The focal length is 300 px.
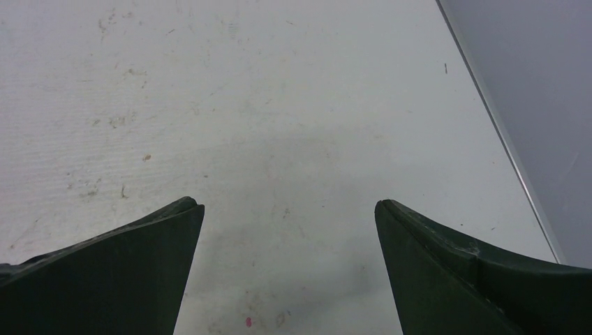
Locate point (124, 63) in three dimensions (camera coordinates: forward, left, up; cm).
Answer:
(23.7, 13.4, 8.2)

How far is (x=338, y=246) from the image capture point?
22.1 cm

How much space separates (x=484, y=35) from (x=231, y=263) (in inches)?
14.69

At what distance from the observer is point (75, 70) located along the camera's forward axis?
22.6 cm

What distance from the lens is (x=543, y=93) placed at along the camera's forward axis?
11.82 inches

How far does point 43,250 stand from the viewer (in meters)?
0.182

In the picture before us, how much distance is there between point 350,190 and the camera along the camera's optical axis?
0.238 metres

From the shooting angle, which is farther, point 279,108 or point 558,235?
point 558,235

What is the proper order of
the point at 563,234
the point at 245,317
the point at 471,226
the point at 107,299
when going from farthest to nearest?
the point at 563,234
the point at 471,226
the point at 245,317
the point at 107,299

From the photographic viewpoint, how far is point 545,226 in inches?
10.77

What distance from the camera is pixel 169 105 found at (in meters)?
0.232

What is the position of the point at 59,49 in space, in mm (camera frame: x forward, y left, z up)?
(229, 179, 90)

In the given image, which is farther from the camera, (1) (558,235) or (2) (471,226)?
(1) (558,235)

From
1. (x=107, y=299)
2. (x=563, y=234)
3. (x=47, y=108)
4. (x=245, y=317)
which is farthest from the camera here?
(x=563, y=234)

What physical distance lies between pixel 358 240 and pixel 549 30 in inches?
11.00

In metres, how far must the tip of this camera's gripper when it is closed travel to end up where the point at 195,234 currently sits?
0.046

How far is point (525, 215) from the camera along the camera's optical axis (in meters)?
0.266

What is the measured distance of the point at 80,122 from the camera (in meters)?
0.213

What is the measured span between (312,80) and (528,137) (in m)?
0.239

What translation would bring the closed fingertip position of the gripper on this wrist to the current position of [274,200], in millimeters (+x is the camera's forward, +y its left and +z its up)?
(74, 12, -7)

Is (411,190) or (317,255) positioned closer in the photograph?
(317,255)

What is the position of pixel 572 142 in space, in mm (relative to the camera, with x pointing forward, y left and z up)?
(283, -263, 23)

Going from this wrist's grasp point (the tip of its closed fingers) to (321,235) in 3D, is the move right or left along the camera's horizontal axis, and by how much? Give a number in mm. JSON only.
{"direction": "right", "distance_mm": 23}

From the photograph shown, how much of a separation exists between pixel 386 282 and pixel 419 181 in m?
0.089

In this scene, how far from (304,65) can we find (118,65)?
152 mm

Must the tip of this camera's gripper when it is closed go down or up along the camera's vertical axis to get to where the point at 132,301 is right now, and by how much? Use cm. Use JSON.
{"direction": "down", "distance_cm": 2.0}

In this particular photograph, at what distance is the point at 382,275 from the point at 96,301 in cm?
19.2
